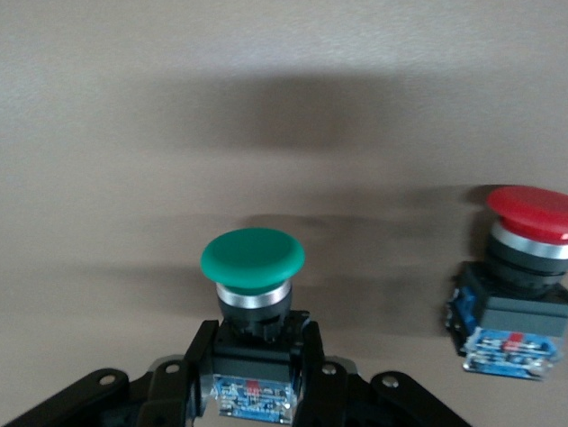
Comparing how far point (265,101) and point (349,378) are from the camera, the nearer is point (349,378).
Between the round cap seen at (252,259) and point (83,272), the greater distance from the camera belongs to point (83,272).
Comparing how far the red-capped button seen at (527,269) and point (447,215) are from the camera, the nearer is the red-capped button seen at (527,269).
